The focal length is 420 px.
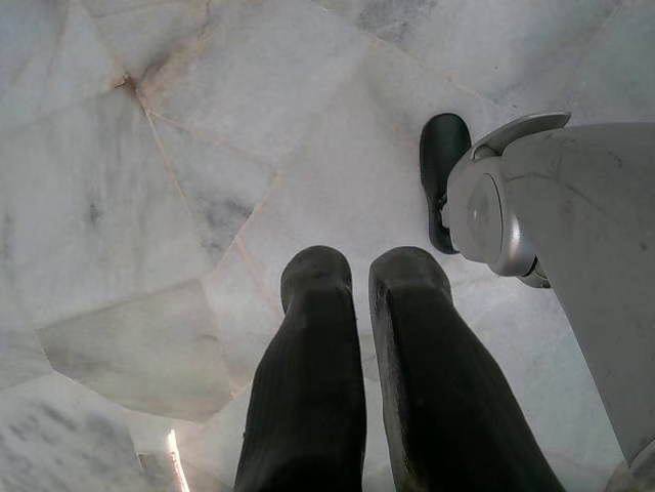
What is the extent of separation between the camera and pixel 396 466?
72 mm

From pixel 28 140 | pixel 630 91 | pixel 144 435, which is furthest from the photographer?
pixel 144 435

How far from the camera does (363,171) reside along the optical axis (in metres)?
0.597

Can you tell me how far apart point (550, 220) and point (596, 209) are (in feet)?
0.108

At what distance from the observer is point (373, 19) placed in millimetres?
551

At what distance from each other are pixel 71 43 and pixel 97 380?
0.539 metres

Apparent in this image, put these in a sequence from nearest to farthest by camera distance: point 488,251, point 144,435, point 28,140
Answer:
point 488,251
point 28,140
point 144,435

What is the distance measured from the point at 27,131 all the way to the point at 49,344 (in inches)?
13.92

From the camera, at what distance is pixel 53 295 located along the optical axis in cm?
68.9

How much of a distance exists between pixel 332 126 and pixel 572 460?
63.8 centimetres

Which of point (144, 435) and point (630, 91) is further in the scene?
point (144, 435)

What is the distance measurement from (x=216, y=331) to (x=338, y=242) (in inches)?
9.49

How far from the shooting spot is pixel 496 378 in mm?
66

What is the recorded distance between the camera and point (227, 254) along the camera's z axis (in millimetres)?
635

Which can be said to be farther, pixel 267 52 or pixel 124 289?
pixel 124 289

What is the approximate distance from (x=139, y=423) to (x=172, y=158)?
0.458m

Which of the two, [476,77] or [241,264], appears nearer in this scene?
[476,77]

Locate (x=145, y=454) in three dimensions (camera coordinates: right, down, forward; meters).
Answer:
(-0.325, 0.369, 0.732)

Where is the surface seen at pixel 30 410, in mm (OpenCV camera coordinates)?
(-543, 298, 751)

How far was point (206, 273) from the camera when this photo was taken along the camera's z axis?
2.118 ft

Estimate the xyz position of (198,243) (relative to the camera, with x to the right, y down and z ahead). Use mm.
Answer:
(-201, -4, 635)

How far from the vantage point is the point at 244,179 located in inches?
23.93

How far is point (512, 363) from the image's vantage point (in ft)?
2.071
